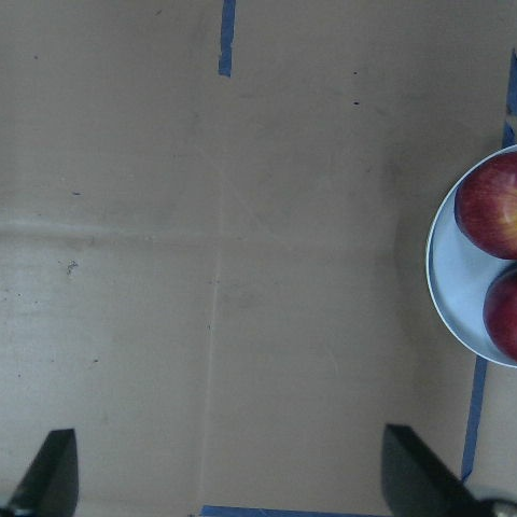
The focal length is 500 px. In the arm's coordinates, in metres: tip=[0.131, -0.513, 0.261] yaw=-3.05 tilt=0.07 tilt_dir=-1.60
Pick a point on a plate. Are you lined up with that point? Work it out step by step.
Plate: at (461, 271)
Where the gripper would land: (204, 319)
Error right in the picture ≈ 0.208 m
Error up in the picture ≈ 0.035 m
Picture right, in the arm's axes = (cos(yaw), sin(yaw)) = (cos(-3.05), sin(-3.05)) = (-0.996, -0.091)
Picture up, in the arm's axes = (-sin(yaw), cos(yaw)) = (0.091, -0.996)
Move = error right × picture right + error up × picture up = 0.208 × (-0.996, -0.091) + 0.035 × (0.091, -0.996) = (-0.204, -0.054) m
Goal = tip + move = (0.131, -0.513) + (-0.204, -0.054) = (-0.073, -0.567) m
Distance to move = √((-0.204)² + (-0.054)²) = 0.211 m
Lined up (within 0.02 m)? 0.211 ≥ 0.02, so no
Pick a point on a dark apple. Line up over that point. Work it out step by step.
Dark apple: at (494, 194)
Where the gripper would land: (204, 319)
Error right in the picture ≈ 0.199 m
Error up in the picture ≈ 0.091 m
Picture right, in the arm's axes = (cos(yaw), sin(yaw)) = (cos(-3.05), sin(-3.05)) = (-0.996, -0.091)
Picture up, in the arm's axes = (-sin(yaw), cos(yaw)) = (0.091, -0.996)
Move = error right × picture right + error up × picture up = 0.199 × (-0.996, -0.091) + 0.091 × (0.091, -0.996) = (-0.190, -0.109) m
Goal = tip + move = (0.131, -0.513) + (-0.190, -0.109) = (-0.059, -0.622) m
Distance to move = √((-0.190)² + (-0.109)²) = 0.219 m
Already lined up (within 0.02 m)? 0.219 ≥ 0.02, so no
